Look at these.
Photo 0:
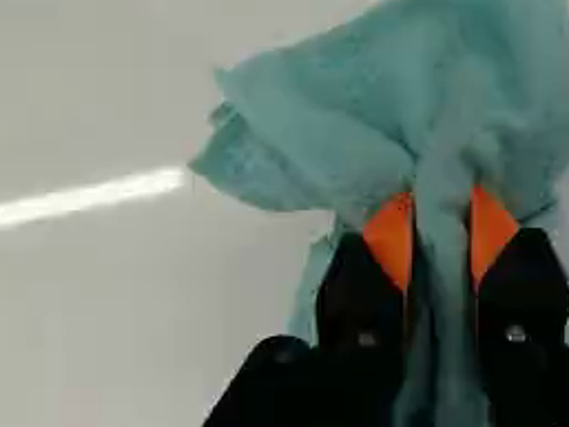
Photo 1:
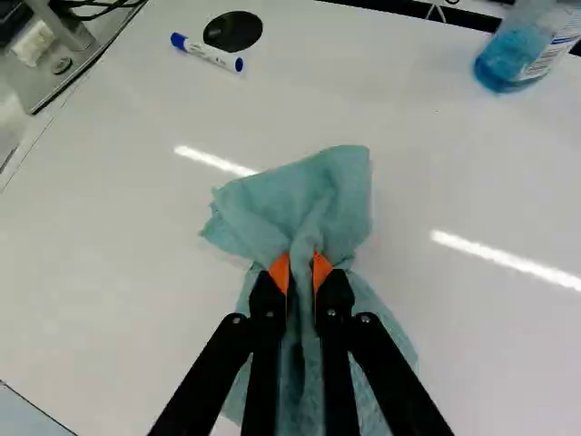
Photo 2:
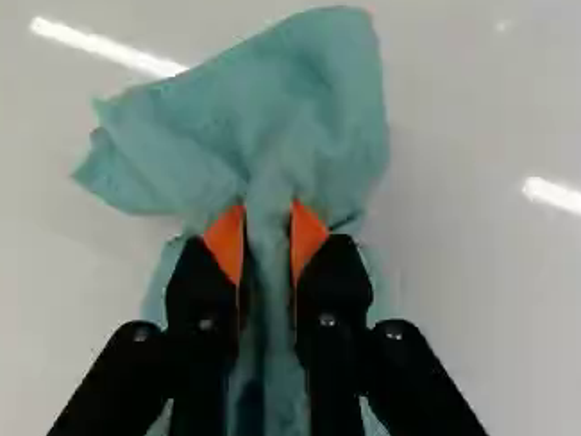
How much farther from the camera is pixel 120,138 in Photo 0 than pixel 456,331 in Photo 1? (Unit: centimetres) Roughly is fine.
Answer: 19 centimeters
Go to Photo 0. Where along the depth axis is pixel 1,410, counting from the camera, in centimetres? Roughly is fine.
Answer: 35 centimeters
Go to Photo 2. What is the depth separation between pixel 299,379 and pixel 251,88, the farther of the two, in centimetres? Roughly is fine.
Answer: 3 centimeters
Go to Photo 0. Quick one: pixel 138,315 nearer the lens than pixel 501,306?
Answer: no
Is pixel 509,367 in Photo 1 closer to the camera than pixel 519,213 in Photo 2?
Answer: yes
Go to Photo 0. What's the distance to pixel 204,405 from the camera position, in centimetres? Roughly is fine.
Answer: 31 centimeters
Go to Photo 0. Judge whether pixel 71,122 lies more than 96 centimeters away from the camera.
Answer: no
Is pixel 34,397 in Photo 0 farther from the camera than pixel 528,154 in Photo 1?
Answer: yes
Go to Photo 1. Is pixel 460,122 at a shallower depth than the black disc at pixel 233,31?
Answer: yes
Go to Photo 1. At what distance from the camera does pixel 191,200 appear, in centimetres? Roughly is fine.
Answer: 24 centimeters
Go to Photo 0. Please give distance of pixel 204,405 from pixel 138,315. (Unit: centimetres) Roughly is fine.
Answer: 6 centimeters
